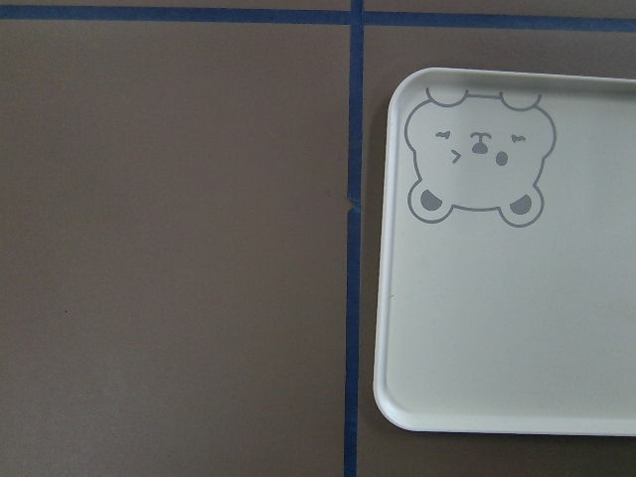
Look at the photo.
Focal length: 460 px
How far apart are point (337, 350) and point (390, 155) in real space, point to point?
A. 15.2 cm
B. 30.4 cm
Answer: A. 15.2 cm
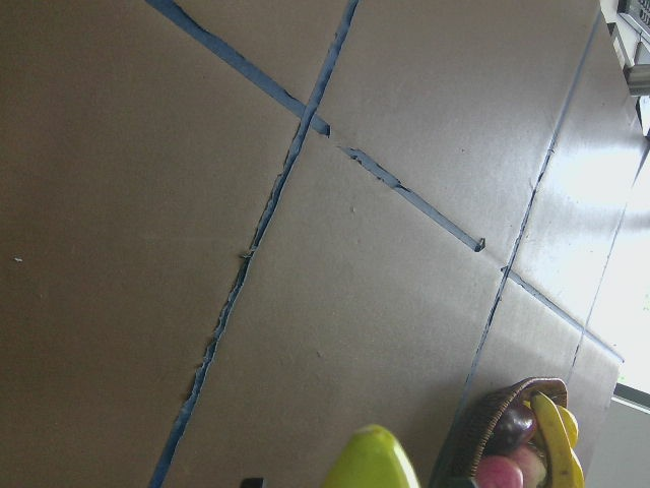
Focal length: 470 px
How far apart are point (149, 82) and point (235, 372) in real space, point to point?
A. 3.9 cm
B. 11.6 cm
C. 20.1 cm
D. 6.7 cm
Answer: C. 20.1 cm
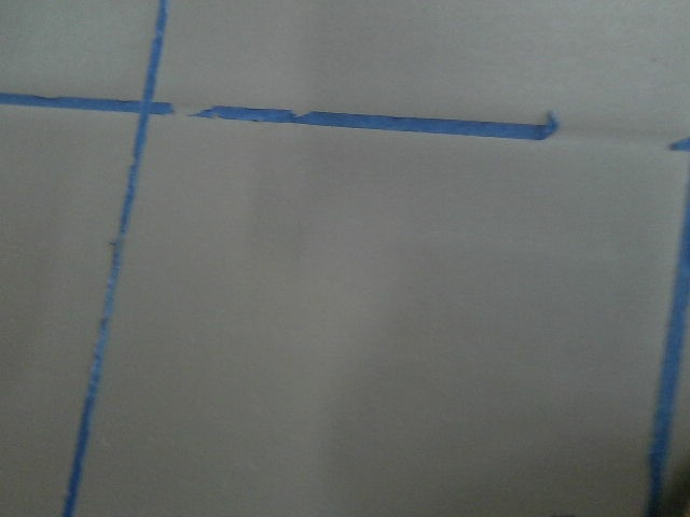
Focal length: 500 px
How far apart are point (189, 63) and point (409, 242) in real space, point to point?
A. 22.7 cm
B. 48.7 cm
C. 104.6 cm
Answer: A. 22.7 cm
